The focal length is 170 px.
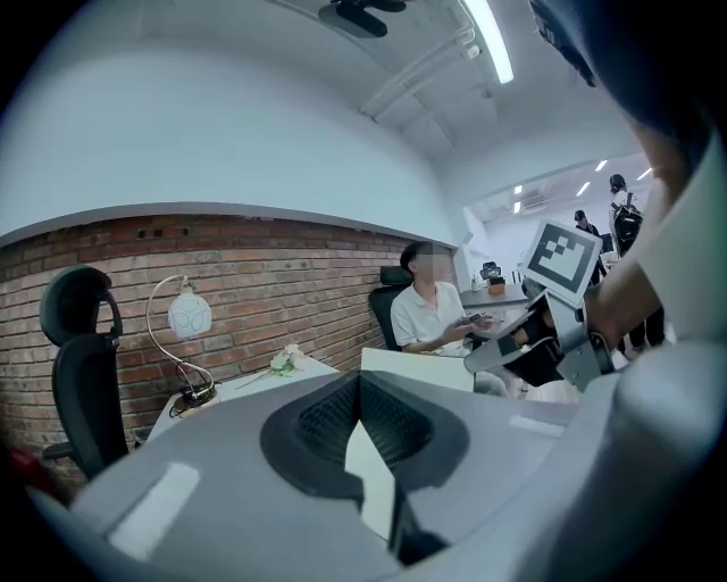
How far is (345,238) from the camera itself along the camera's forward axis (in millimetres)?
1094

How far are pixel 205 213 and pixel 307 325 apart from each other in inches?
27.06

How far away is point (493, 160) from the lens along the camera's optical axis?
1898 millimetres

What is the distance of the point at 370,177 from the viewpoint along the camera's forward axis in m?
1.175

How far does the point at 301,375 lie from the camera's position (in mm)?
567

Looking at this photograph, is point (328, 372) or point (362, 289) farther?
point (362, 289)

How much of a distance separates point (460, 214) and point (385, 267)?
2.163m

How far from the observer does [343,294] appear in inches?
39.92

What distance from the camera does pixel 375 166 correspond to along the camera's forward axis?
4.097ft

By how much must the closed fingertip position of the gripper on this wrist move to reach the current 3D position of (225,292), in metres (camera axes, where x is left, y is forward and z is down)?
(0.559, 0.497, -0.036)

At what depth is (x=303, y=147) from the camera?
797 mm

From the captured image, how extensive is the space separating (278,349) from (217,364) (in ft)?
0.879

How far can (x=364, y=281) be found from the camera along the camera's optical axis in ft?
3.753

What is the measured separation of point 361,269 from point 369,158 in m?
0.951

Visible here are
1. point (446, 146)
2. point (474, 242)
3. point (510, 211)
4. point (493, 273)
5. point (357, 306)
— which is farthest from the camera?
point (510, 211)

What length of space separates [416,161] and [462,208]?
1.070 m

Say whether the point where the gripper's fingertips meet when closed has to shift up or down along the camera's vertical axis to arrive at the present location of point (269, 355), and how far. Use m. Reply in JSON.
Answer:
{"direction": "down", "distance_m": 0.243}

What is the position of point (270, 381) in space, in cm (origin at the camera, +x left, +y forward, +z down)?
(31.7, 53.4, 33.3)

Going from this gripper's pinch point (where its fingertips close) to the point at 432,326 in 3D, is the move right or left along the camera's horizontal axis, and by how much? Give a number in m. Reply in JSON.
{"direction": "right", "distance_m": 0.384}

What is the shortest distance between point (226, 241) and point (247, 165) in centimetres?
35.0

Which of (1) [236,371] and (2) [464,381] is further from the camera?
(1) [236,371]

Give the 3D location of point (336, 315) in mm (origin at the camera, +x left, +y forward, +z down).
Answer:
(128, 957, 152)

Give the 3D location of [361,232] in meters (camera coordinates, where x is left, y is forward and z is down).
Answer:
(-0.017, 1.203, -0.403)

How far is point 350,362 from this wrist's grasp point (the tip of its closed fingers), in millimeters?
939

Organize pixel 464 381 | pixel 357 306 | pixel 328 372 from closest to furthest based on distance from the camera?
pixel 464 381 < pixel 328 372 < pixel 357 306

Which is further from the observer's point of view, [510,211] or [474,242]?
[510,211]

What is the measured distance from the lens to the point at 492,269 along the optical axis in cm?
329.6
